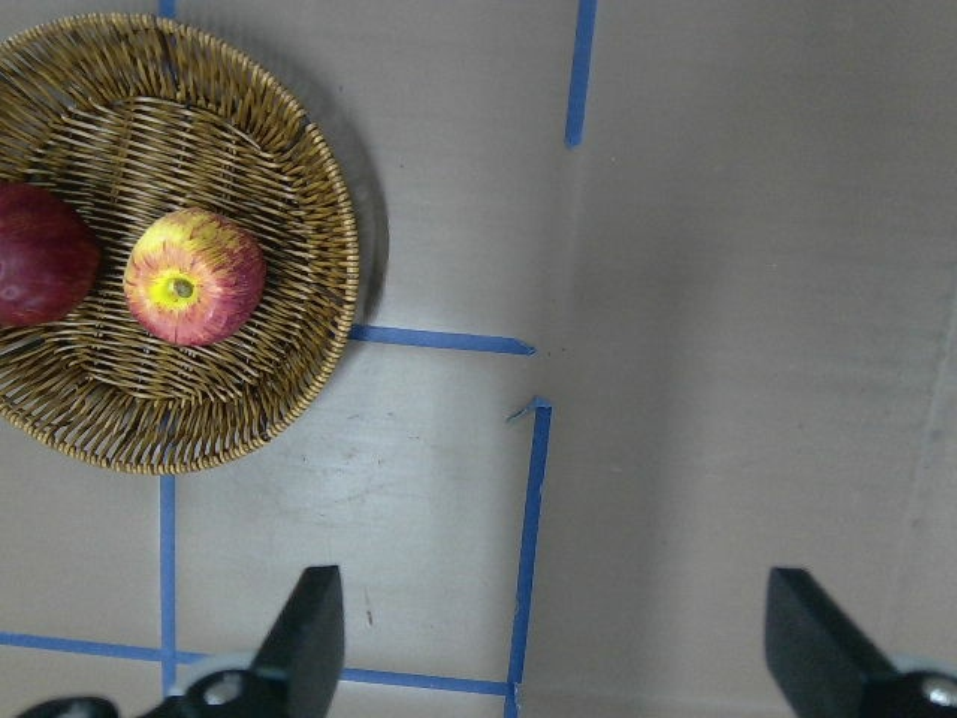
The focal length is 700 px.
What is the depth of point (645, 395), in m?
0.431
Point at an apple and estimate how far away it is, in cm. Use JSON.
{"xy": [195, 277], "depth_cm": 35.1}
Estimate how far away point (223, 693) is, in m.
0.097
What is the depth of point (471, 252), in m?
0.416
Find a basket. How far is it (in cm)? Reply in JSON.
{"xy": [135, 115], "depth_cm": 39.8}
